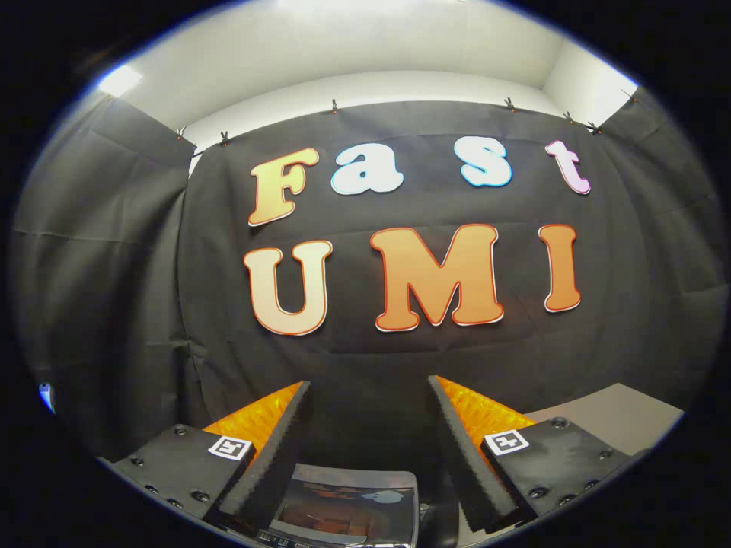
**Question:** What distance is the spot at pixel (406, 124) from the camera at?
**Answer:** about 74.3cm

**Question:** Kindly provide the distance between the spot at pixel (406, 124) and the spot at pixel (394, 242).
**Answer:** about 53.8cm

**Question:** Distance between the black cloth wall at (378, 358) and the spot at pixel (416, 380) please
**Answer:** about 13.0cm

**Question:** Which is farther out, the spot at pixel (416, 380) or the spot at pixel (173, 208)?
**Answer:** the spot at pixel (173, 208)

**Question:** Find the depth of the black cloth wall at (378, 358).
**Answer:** about 63.6cm

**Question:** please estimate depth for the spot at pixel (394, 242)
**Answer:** about 66.2cm

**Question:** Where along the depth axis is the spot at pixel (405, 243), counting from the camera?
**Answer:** about 65.7cm

